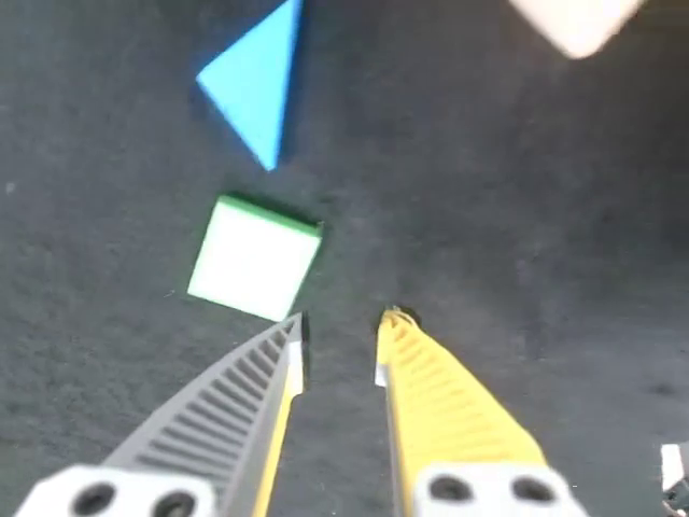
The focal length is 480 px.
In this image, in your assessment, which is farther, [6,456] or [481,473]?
[6,456]

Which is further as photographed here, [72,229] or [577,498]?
[577,498]

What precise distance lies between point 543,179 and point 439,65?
0.175ft

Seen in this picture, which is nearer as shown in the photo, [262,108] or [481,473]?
[481,473]

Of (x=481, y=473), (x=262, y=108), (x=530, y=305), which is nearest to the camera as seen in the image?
(x=481, y=473)

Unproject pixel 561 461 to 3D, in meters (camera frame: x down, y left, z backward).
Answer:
(0.093, -0.100, -0.224)

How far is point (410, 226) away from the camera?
17.6cm

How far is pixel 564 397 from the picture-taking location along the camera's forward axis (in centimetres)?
20.8

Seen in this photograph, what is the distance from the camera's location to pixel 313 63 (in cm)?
15.2

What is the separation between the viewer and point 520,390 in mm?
207

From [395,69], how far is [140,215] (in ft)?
0.332

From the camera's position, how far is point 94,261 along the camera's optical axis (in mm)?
181

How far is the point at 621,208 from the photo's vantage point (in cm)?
17.2

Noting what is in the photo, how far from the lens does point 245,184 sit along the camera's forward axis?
0.554 ft

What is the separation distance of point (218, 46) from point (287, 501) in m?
0.204

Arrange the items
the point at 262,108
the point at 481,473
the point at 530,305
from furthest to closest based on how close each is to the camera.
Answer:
the point at 530,305 → the point at 262,108 → the point at 481,473

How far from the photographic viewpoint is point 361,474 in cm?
23.2

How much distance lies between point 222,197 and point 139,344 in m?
0.074

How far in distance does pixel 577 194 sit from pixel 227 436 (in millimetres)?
143

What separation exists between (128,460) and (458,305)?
13.7 cm

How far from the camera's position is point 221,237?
0.171 m

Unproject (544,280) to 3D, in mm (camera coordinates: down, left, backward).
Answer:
(9, -76, -185)

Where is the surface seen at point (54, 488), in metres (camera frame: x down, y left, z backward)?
(0.034, 0.043, -0.071)
